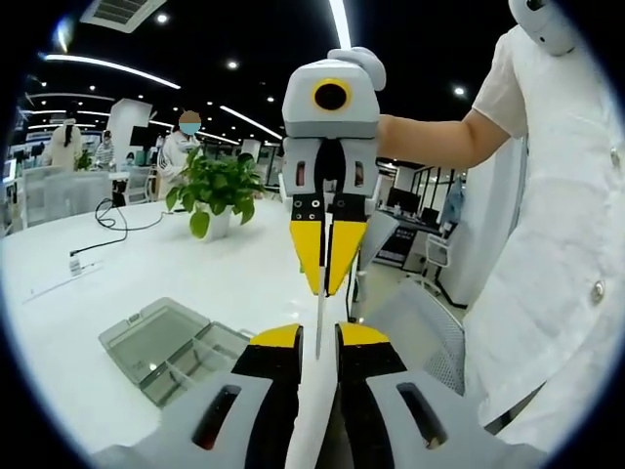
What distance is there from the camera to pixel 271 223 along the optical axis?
109.1cm

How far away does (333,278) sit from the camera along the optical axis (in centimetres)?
11.9

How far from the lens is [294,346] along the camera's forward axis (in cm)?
8.2

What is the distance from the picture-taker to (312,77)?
4.40 inches

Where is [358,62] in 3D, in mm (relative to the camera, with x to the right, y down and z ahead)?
(34, -140, 122)

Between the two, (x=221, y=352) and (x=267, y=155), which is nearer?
(x=221, y=352)

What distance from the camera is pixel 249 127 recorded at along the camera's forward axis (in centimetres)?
485.5

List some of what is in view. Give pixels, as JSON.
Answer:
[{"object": "thin clear divider", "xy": [318, 322]}]

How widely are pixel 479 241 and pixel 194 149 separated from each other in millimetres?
2549

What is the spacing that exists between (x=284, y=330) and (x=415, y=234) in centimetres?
309.9

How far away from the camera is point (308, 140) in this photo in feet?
0.536

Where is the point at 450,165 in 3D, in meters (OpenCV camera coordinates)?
(0.225, -0.115, 0.281)

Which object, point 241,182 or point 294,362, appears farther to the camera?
point 241,182

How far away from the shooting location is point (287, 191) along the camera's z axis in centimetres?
14.6

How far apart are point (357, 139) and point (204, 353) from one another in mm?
322

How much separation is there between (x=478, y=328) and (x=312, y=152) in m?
0.221

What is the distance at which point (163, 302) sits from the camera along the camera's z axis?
0.876 ft

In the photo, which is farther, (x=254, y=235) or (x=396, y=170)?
(x=396, y=170)
